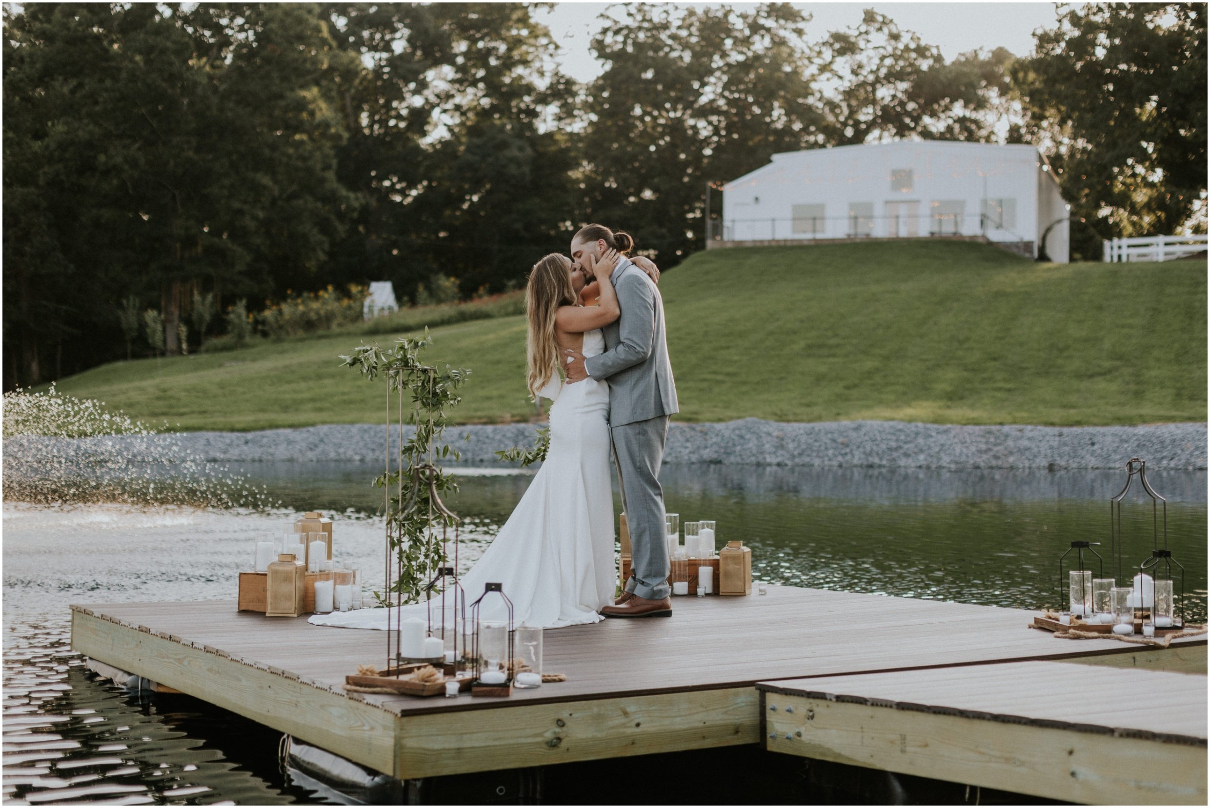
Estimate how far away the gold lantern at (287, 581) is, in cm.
741.8
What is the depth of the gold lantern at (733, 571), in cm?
857.8
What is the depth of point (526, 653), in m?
5.44
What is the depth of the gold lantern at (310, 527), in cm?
820.3
